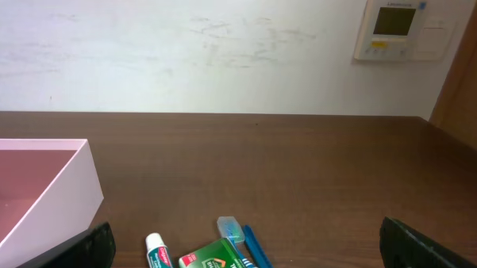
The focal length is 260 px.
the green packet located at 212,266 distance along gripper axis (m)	0.096
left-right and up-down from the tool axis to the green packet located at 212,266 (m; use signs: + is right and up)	[-0.024, -0.133]
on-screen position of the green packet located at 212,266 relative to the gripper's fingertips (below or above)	below
